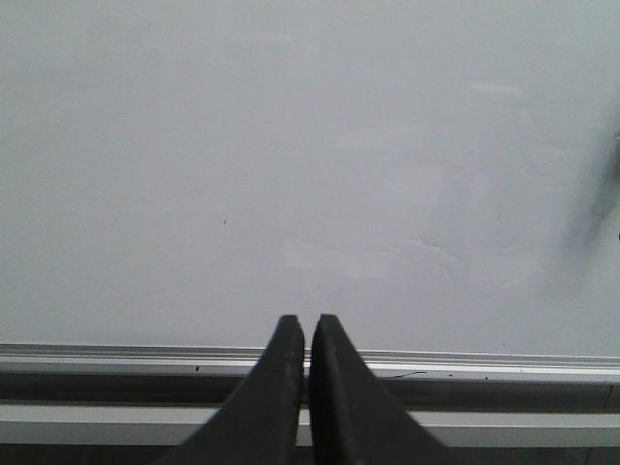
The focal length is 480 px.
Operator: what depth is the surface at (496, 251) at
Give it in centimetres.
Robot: The surface at (496, 251) sits about 28.8 cm away.
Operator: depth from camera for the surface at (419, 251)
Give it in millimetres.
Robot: The depth is 284 mm.
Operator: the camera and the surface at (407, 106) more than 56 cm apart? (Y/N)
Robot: N
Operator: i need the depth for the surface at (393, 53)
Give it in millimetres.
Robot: Around 247 mm.
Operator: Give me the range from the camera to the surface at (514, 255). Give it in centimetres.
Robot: 29.1 cm, roughly.
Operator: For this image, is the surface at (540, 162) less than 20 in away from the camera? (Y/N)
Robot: Y
